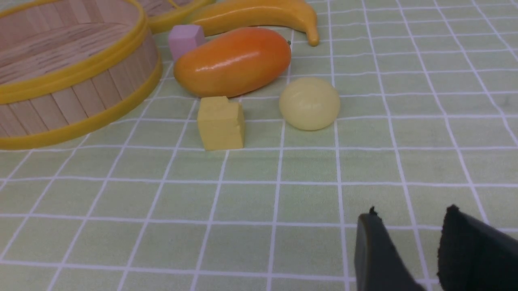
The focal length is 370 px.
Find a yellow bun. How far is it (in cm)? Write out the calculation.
Location: (310, 96)
Endpoints: (279, 103), (340, 103)
Size in the image = 340 - 279 = 61 px
Real size ≈ 5.4 cm
Depth = focal length · real size / size in the image = 370 · 5.4 / 61 = 32.8 cm
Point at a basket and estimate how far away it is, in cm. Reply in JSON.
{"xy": [81, 62], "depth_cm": 33.5}
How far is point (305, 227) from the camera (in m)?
0.262
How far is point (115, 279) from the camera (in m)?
0.249
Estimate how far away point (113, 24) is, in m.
0.484
